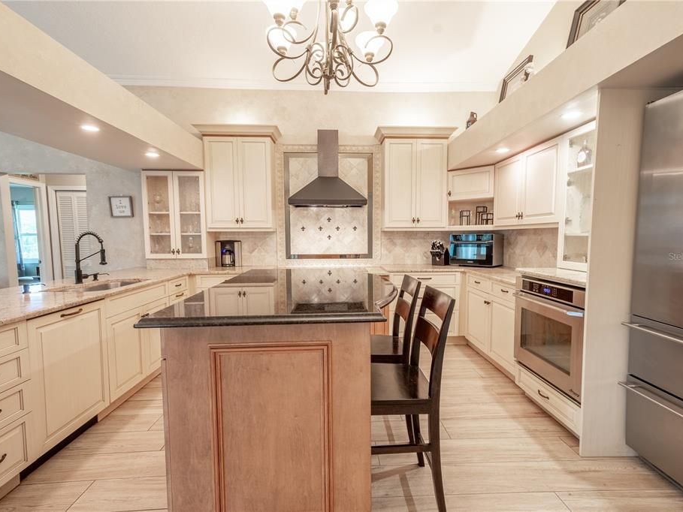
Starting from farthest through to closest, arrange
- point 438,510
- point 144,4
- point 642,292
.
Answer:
point 144,4, point 642,292, point 438,510

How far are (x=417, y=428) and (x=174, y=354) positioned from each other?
1266mm

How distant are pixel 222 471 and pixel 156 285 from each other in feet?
6.70

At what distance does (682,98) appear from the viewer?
1.43 meters

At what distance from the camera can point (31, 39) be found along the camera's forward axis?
1.42 metres

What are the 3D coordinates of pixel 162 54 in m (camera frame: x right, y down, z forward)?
(-2.07, -2.33, 3.24)

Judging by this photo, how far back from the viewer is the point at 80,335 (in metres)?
1.76

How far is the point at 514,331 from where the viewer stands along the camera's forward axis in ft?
8.35

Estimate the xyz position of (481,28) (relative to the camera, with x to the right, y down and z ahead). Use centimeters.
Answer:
(146, -240, 314)

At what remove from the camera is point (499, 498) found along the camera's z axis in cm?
149

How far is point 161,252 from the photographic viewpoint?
353 centimetres

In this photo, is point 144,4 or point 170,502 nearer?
point 170,502

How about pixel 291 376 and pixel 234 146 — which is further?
pixel 234 146

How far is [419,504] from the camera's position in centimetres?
143

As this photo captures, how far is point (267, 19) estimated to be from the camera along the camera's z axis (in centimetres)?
295

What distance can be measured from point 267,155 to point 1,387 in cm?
298

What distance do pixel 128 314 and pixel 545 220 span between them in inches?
142

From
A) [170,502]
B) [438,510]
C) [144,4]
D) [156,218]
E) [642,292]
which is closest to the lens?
[170,502]

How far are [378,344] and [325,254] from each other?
2.24m

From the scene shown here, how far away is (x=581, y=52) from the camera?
174cm

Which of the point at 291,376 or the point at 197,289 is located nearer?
the point at 291,376

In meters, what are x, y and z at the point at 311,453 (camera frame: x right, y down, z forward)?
(-0.12, 0.78, 1.14)

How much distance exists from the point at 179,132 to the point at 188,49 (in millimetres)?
1109
